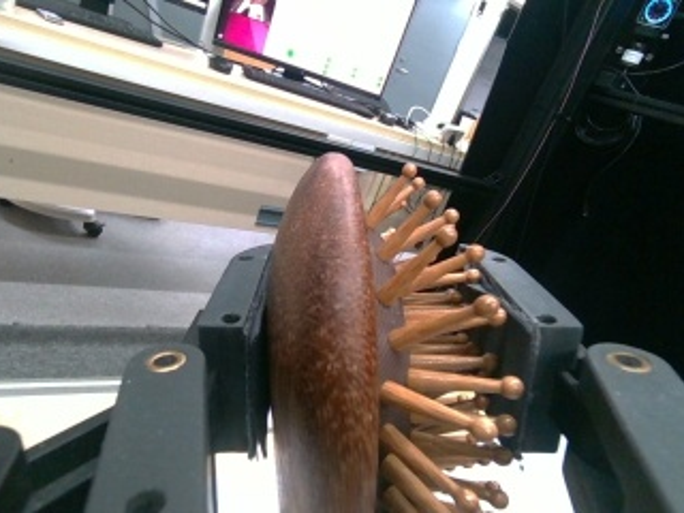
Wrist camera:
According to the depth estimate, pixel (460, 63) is 4.46 metres from the camera.
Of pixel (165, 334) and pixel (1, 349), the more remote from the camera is pixel (165, 334).
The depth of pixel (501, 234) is 1.32 metres.
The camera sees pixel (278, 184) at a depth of 1.37 metres.
